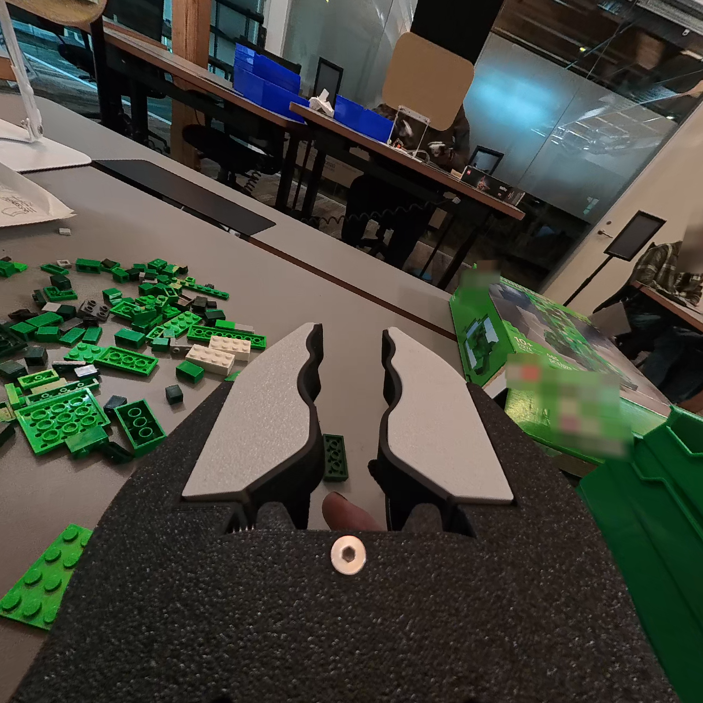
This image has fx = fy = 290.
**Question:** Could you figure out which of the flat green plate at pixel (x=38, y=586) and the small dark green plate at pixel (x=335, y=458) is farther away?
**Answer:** the small dark green plate

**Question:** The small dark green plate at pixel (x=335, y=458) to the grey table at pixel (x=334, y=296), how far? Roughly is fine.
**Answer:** around 241 mm

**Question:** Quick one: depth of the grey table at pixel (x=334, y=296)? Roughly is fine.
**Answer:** around 396 mm

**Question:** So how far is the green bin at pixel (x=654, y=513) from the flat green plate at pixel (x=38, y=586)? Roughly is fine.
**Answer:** around 297 mm

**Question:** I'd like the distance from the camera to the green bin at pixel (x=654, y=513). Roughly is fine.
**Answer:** around 162 mm

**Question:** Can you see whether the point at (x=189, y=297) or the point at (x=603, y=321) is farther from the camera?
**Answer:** the point at (x=603, y=321)

